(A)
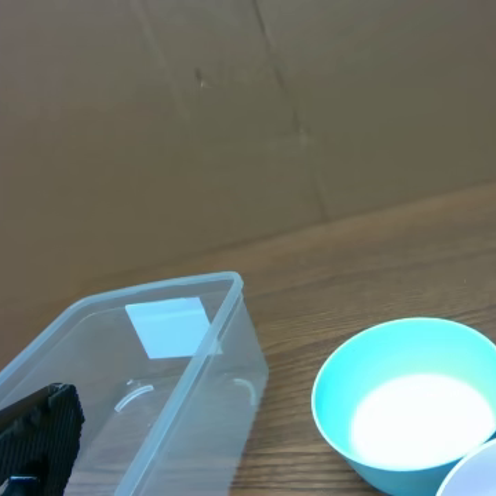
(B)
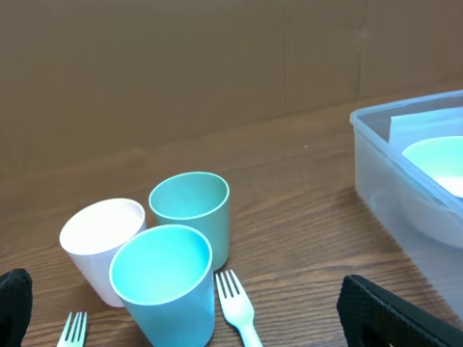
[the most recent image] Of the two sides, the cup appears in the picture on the left.
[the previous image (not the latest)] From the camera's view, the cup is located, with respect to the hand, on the right.
